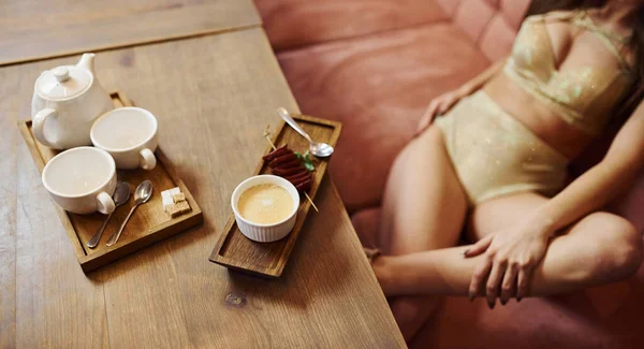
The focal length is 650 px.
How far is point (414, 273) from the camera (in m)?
1.016
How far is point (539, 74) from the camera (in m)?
1.192
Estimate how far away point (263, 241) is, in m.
0.809
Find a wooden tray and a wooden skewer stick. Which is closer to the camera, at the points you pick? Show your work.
Wooden tray: at (141, 219), depth ≈ 83.1 cm
Wooden skewer stick: at (274, 147), depth ≈ 92.5 cm
Compare the depths: 83.1 < 92.5
Closer to the camera: wooden tray
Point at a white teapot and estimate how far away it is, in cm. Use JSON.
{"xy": [68, 104], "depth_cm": 84.1}
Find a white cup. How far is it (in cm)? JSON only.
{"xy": [82, 180], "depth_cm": 84.5}
